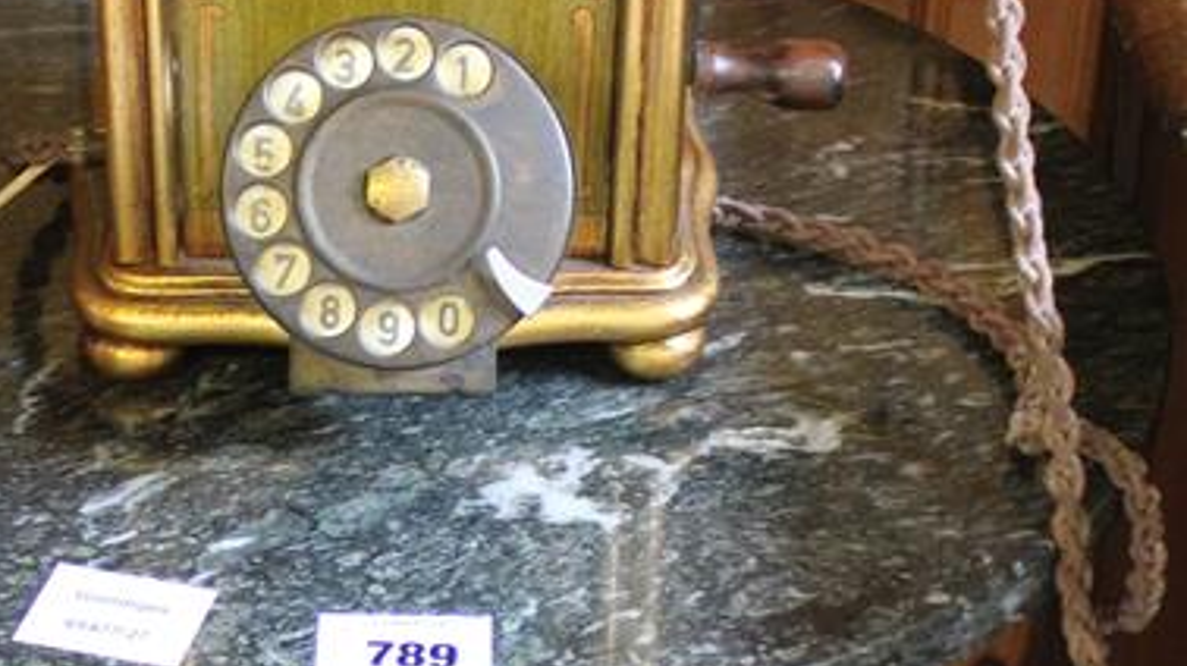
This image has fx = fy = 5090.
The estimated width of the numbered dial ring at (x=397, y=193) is nine centimetres.
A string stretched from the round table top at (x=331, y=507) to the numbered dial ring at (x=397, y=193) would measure eight centimetres.
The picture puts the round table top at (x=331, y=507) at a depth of one hundred thirty-two centimetres.
